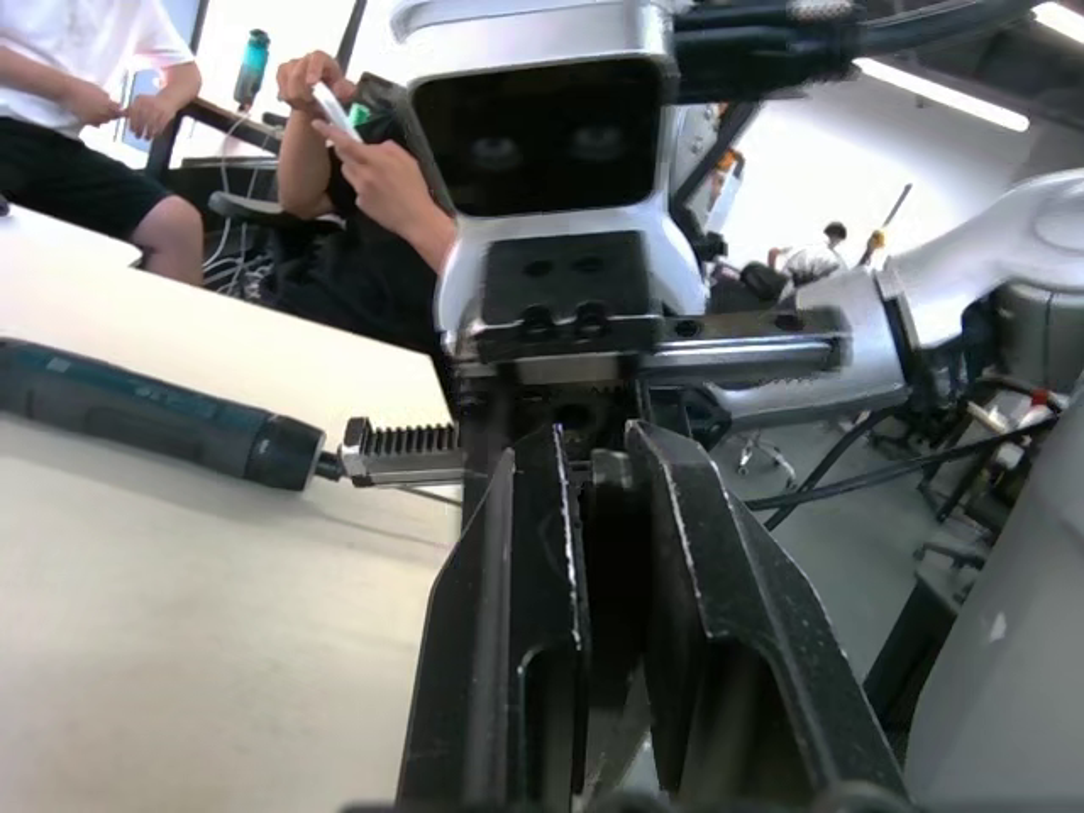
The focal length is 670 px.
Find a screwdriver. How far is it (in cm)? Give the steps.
Position in the image: (65, 390)
Edge pixels: (157, 453), (176, 386)
Apparent size = sqrt((176 - 157)**2 + (453 - 386)**2) = 70 px
Physical size ~ 3.6 cm
Distance = focal length * physical size / apparent size = 670 * 3.6 / 70 = 34.5 cm
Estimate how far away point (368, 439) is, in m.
0.166
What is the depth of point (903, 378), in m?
0.285
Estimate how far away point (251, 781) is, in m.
0.221
